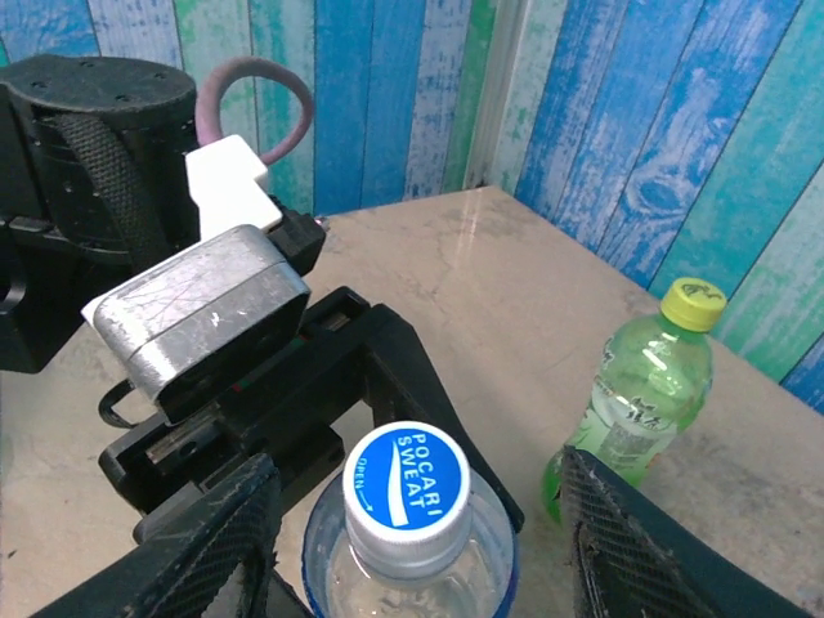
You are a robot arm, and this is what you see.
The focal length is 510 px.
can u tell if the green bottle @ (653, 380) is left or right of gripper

right

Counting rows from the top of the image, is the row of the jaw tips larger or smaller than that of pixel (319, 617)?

smaller

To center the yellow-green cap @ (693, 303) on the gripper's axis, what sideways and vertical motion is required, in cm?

14.9 right / 5.2 down

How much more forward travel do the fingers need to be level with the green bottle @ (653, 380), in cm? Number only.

17.2

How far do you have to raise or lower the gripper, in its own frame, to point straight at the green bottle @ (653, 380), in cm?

10.1 down

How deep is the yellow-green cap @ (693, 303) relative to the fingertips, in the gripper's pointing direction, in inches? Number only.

6.9

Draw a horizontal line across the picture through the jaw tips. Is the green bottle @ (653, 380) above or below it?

above

